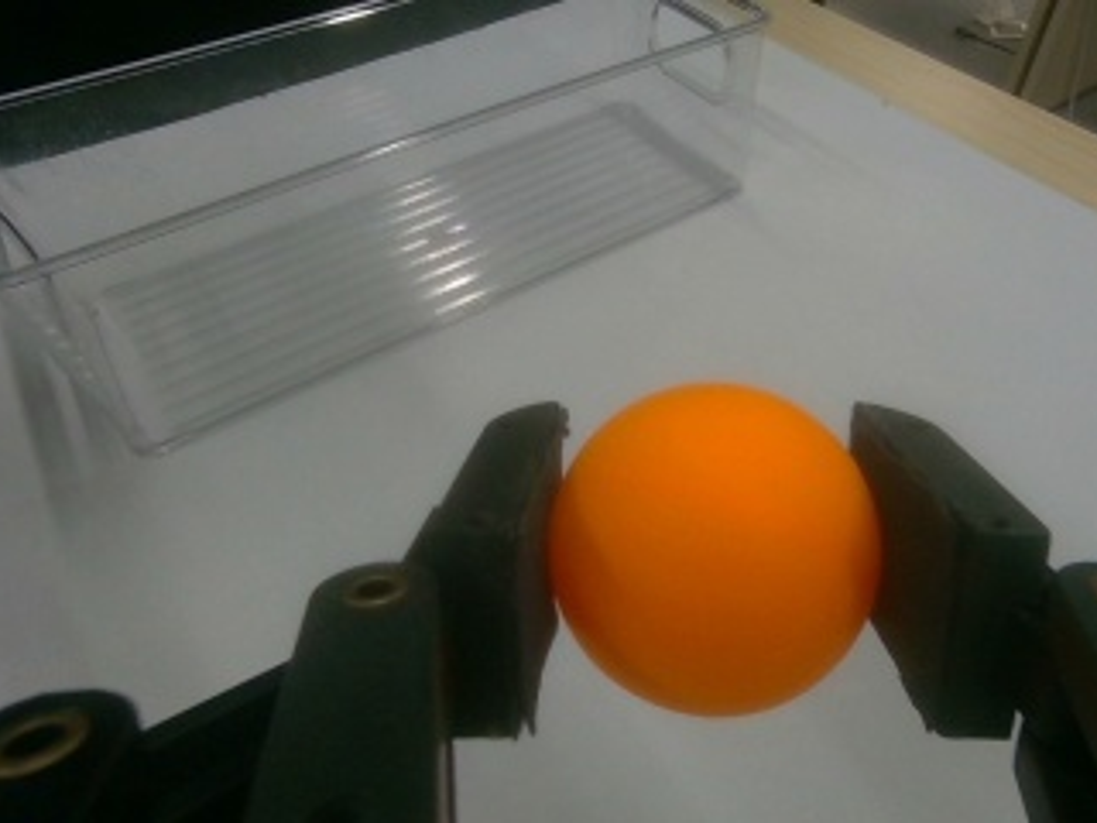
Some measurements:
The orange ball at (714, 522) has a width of 3.6 centimetres.
